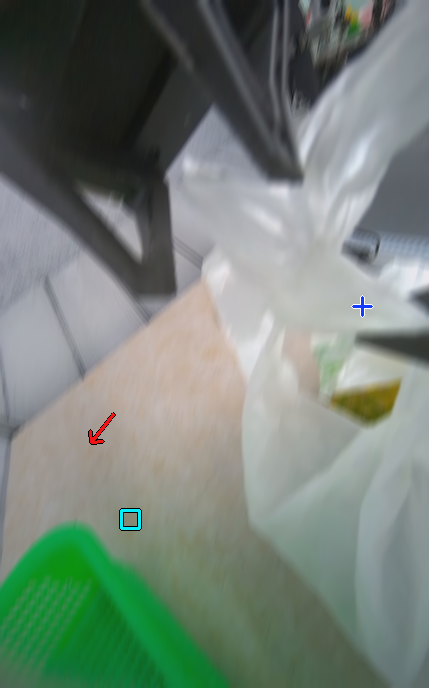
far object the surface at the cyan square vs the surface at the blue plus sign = The surface at the cyan square
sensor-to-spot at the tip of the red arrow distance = 43.8 centimeters
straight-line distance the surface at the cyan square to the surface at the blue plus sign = 38.8 centimeters
